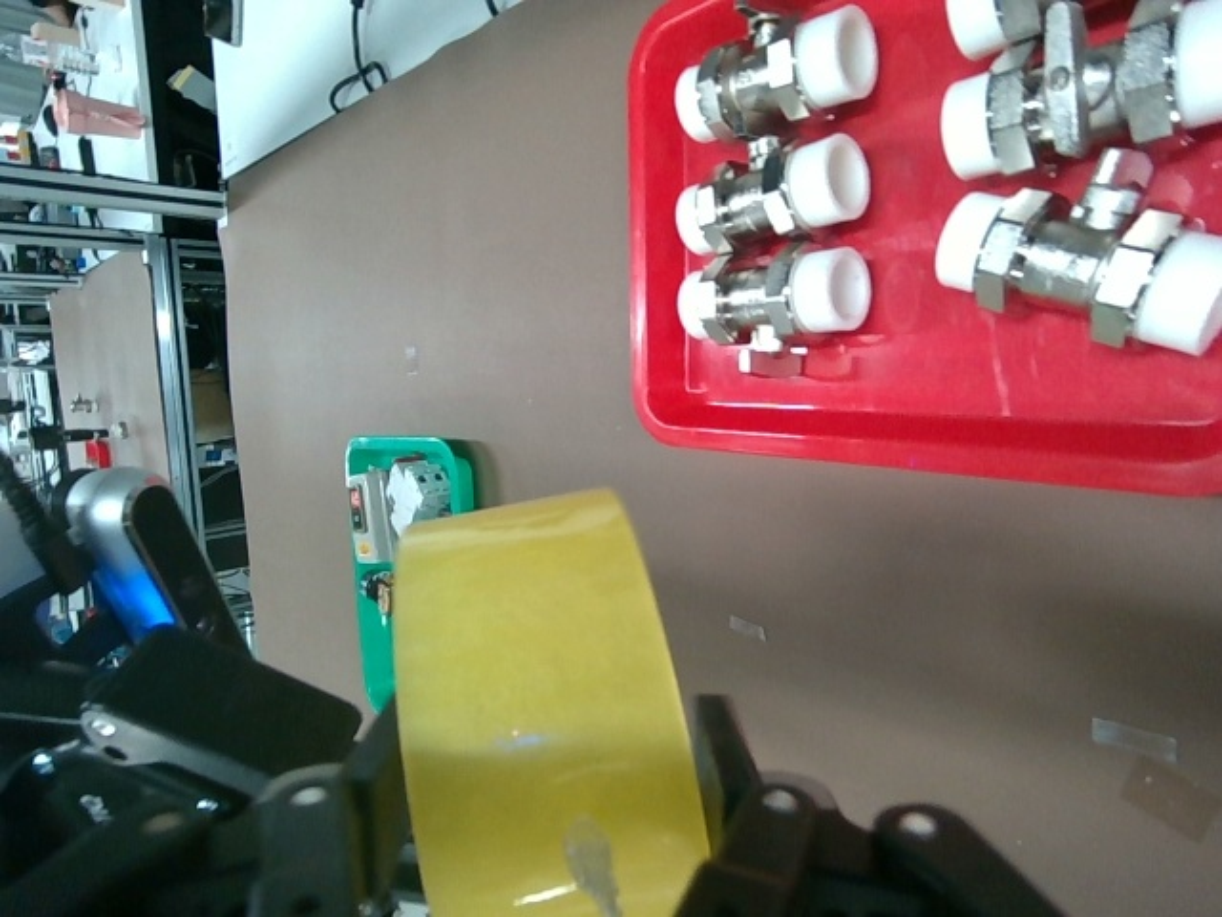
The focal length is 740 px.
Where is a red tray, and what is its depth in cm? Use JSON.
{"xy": [944, 386], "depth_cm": 35.6}
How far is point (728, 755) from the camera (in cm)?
12.8
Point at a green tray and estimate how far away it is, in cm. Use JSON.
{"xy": [367, 449], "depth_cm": 82.5}
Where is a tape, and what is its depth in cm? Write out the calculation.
Pixel: (554, 797)
Opposite edges: (402, 743), (676, 694)
Apparent span = sqrt((676 - 402)^2 + (743 - 694)^2) = 278 px
Physical span ≈ 5.0 cm
Distance = focal length * physical span / apparent span = 740 * 5.0 / 278 = 13.3 cm
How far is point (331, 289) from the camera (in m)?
0.924
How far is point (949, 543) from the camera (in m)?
0.369
